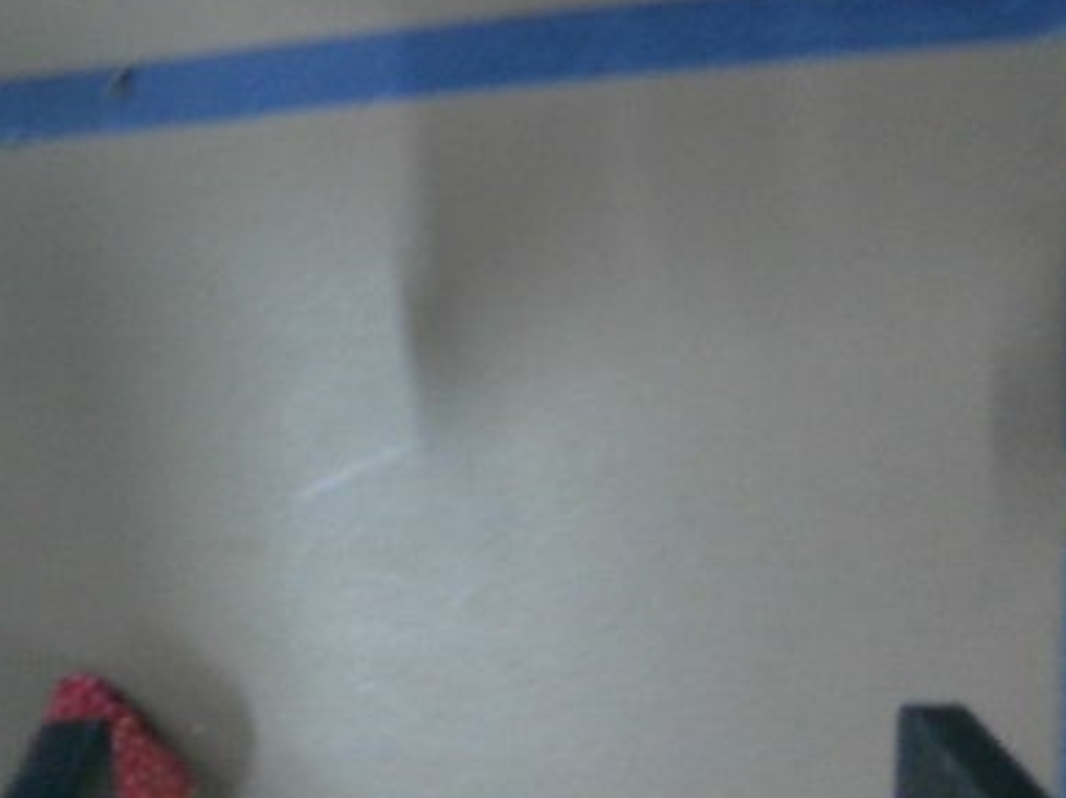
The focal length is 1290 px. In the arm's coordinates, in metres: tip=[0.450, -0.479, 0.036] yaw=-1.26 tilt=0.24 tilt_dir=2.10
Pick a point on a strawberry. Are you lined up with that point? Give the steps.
Strawberry: at (159, 793)
Going straight down, the gripper lands at: (540, 612)
Error right in the picture ≈ -0.058 m
Error up in the picture ≈ -0.028 m
Picture right, in the arm's axes = (cos(yaw), sin(yaw)) = (cos(-1.26), sin(-1.26)) = (0.306, -0.952)
Picture up, in the arm's axes = (-sin(yaw), cos(yaw)) = (0.952, 0.306)
Move = error right * picture right + error up * picture up = -0.058 * (0.306, -0.952) + (-0.028) * (0.952, 0.306) = (-0.044, 0.047) m
Target = tip + move = (0.450, -0.479) + (-0.044, 0.047) = (0.406, -0.432) m
Length of the move = sqrt((-0.044)^2 + 0.047^2) = 0.064 m
Lined up (within 0.02 m)? 0.064 >= 0.02, so no
